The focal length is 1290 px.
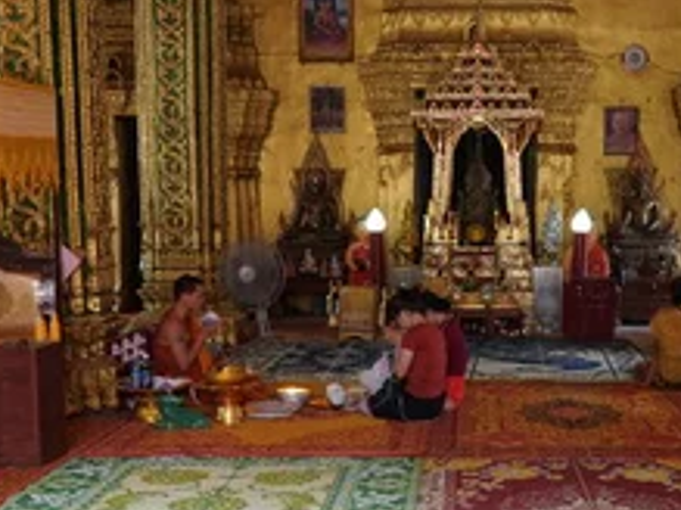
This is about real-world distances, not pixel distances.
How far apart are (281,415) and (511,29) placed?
27.5 feet

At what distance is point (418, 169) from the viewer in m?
15.8

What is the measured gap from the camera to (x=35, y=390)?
7.09 m

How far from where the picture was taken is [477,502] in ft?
19.9

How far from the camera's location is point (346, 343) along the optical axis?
42.9 feet

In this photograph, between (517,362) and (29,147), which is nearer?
(29,147)

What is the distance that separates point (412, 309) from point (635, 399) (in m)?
2.06

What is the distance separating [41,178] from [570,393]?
419cm

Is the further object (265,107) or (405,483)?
(265,107)

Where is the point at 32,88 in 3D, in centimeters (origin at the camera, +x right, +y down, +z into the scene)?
(-178, -95, 782)

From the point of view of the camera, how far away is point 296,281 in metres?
15.7

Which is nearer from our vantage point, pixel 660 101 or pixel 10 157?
pixel 10 157

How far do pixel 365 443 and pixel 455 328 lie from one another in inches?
60.5

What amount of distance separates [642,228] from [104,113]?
8216 millimetres

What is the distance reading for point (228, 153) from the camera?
15.6 metres

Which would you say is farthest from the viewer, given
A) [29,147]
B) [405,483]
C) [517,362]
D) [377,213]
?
[377,213]

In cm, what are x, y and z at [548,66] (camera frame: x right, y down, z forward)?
(251, -224, 1564)

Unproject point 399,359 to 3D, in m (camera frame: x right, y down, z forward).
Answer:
(0.38, 0.67, 8.27)

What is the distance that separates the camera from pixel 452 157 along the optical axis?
51.1 ft

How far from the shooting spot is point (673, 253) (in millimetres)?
15279

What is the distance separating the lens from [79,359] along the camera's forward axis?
28.4 feet

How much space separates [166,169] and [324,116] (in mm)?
3591

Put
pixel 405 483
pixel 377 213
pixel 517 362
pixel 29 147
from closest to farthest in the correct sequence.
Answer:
pixel 405 483
pixel 29 147
pixel 517 362
pixel 377 213
